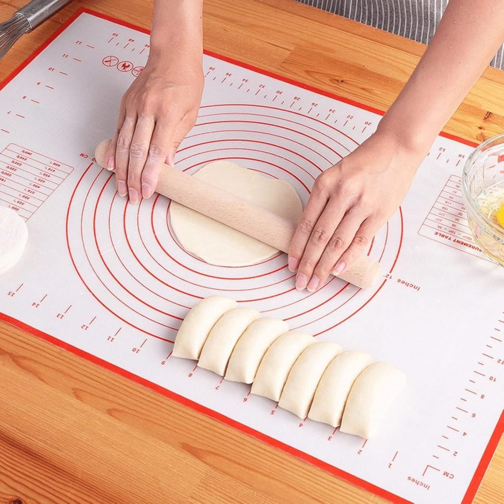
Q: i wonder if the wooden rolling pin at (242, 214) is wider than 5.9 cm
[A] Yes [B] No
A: B
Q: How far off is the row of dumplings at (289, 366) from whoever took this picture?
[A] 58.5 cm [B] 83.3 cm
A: B
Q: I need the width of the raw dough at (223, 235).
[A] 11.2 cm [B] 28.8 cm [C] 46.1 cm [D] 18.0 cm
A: A
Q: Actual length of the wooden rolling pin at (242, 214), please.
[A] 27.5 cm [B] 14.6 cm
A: A
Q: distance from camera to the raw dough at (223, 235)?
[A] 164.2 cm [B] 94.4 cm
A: B
